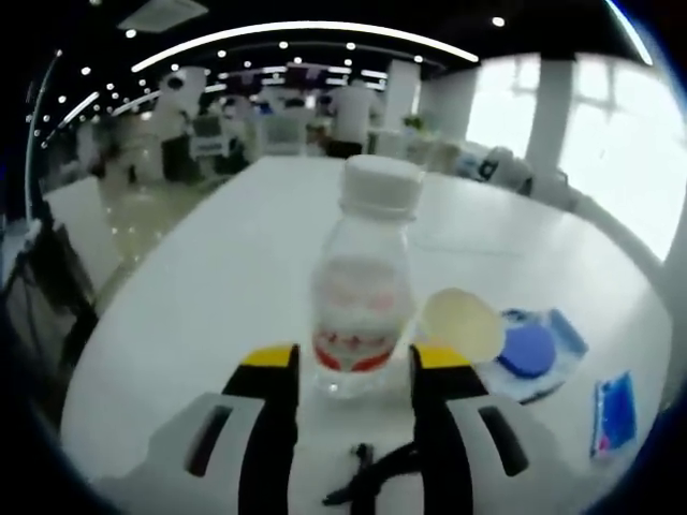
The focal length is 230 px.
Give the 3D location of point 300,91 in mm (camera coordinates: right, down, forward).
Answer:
(-661, -2045, 2338)

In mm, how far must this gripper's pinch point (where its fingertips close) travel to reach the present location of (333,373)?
29

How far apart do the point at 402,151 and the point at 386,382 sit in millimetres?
2870

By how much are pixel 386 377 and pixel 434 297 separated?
86mm

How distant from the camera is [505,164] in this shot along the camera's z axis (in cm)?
176.6

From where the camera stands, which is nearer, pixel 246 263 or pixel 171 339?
pixel 171 339

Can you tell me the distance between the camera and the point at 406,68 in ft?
12.800

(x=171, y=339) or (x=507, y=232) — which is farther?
(x=507, y=232)

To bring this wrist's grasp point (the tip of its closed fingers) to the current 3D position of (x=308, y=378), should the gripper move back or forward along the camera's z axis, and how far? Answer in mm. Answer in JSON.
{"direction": "forward", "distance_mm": 50}

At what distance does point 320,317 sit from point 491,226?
547mm

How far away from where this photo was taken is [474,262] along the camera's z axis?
1.172 ft

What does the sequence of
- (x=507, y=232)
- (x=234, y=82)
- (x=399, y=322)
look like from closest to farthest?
(x=399, y=322)
(x=507, y=232)
(x=234, y=82)

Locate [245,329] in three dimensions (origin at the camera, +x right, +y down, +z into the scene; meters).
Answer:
(-0.108, 0.079, 0.205)

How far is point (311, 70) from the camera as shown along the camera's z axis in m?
2.174

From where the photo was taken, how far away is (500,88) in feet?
7.888

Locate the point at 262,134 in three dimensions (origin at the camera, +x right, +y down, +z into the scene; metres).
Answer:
(-0.860, -1.129, 1.870)

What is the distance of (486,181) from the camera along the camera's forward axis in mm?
1908

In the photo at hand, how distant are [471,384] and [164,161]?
360.6 centimetres

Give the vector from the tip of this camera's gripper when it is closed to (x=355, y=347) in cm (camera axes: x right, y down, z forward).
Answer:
(0.5, -0.2, -1.4)

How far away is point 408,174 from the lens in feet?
0.260

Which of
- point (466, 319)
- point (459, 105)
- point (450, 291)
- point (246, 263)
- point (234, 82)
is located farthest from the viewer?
point (459, 105)

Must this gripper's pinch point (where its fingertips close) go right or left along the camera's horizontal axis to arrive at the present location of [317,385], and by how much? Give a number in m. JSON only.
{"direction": "left", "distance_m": 0.027}

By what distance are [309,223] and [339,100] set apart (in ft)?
7.295

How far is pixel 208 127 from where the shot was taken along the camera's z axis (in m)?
1.869

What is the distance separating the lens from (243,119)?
2.563 meters

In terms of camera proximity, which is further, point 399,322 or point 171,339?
point 171,339

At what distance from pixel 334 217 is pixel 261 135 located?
1.978m
